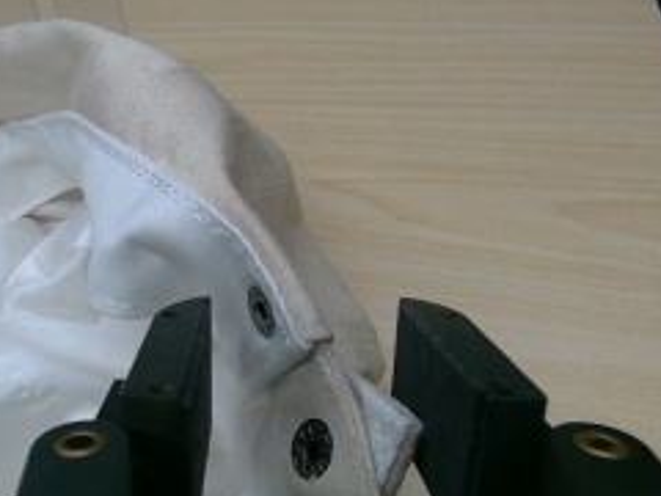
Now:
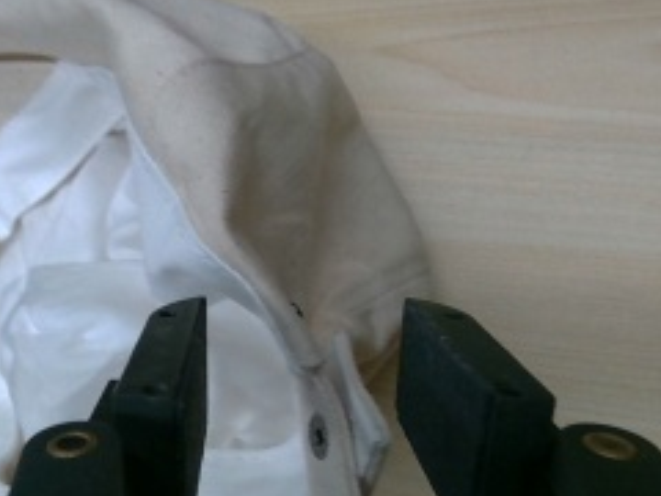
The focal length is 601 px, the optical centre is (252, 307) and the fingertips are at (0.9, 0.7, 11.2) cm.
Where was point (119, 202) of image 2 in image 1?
[26, 267]
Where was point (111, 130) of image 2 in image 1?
[29, 213]
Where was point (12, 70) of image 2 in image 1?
out of view
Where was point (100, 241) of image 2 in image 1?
out of view
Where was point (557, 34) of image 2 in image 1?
[471, 186]
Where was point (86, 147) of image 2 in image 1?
out of view
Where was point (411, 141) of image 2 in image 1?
[346, 255]
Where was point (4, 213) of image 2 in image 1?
out of view
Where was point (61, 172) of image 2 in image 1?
out of view
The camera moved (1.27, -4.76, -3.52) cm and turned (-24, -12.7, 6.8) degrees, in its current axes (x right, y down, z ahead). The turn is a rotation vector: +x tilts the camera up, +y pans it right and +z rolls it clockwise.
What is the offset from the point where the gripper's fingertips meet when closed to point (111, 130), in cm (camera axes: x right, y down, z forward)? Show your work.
In image 1: (29, 213)
Lens distortion: small
Corrected for the turn = (29, 213) rotated by (24, 12.7, -6.8) degrees = (124, -41)
Shift in y = -41 - 130 = -171 px
Pixels from centre = -41 - 307 = -348 px
Depth = (focal length * move down - pixels from centre * move ahead) / shift = (601 * (-4.76) - (-348) * (-3.52)) / (-171) = (-2860.76 - 1224.96) / (-171) = -4085.72 / (-171) = 23.9 cm
Right of the camera = (x - centre x) * depth / focal length = (111 - 252) * 23.9 / 601 = -5.6 cm
Down from the camera = (y - centre y) * depth / focal length = (130 - 307) * 23.9 / 601 = -7.0 cm
From the fingertips = (right, down, depth) - fingertips = (-5.6, -7.0, 23.9) - (0.9, 0.7, 11.2) = (-6.5, -7.7, 12.7) cm
Would the fingertips close on that exact spot? no
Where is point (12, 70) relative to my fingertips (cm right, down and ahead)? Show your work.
In image 1: out of view, so can't triangulate
Depth by eye ~ 23.3 cm
Right of the camera = (x - centre x) * depth / focal length = (12 - 252) * 23.3 / 601 = -9.3 cm
Down from the camera = (y - centre y) * depth / focal length = (70 - 307) * 23.3 / 601 = -9.2 cm
From the fingertips = (right, down, depth) - fingertips = (-9.3, -9.2, 23.3) - (0.9, 0.7, 11.2) = (-10.2, -9.9, 12.1) cm
Would the fingertips close on that exact spot? no
